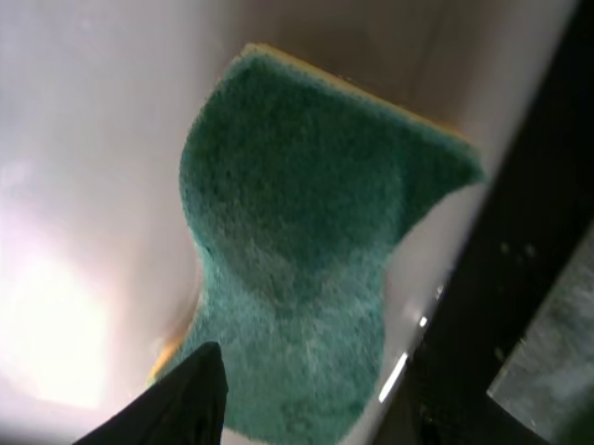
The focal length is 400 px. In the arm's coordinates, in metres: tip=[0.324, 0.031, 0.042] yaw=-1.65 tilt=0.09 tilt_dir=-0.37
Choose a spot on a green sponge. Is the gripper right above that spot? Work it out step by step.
Green sponge: pixel (317, 168)
Spot straight below the gripper: (310, 316)
Gap right in the image ≈ 0.002 m
Gap up in the image ≈ 0.043 m
Image right, in the arm's axes = (cos(yaw), sin(yaw)) = (cos(-1.65), sin(-1.65)) = (-0.079, -0.997)
Image up, in the arm's axes = (-sin(yaw), cos(yaw)) = (0.997, -0.079)
Move = gap right × image right + gap up × image up = 0.002 × (-0.079, -0.997) + 0.043 × (0.997, -0.079) = (0.043, -0.005) m
Target = tip + move = (0.324, 0.031) + (0.043, -0.005) = (0.367, 0.026) m
Length of the move = √(0.043² + (-0.005)²) = 0.043 m
Lined up (within 0.02 m)? 0.043 ≥ 0.02, so no
